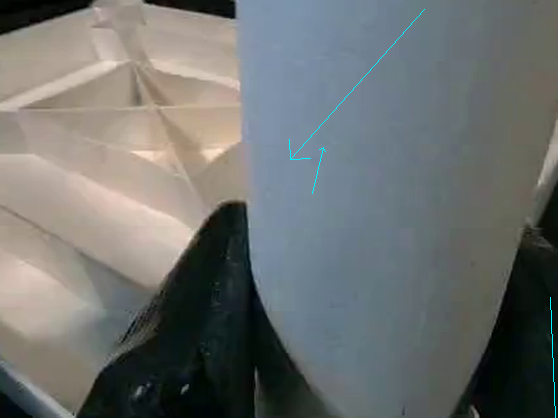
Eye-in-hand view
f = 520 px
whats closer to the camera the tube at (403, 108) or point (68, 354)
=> The tube at (403, 108).
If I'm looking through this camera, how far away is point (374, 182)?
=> 2 inches.
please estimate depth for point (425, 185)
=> 2 inches.
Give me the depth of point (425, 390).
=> 3 inches.
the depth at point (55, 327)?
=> 10 inches.
